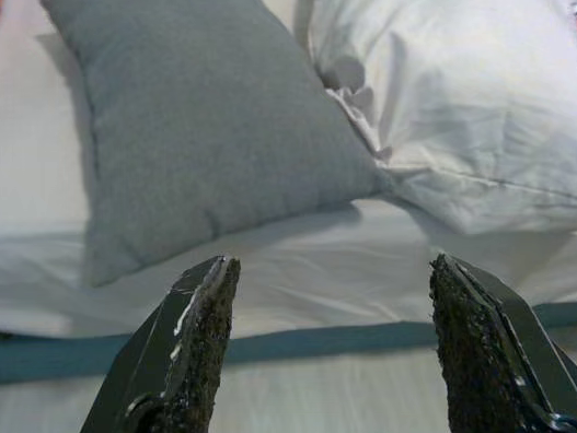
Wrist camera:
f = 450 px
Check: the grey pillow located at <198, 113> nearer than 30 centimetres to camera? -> No
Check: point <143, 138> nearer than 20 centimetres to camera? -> No
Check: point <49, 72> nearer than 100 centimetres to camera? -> Yes
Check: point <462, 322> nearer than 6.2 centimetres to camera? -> No
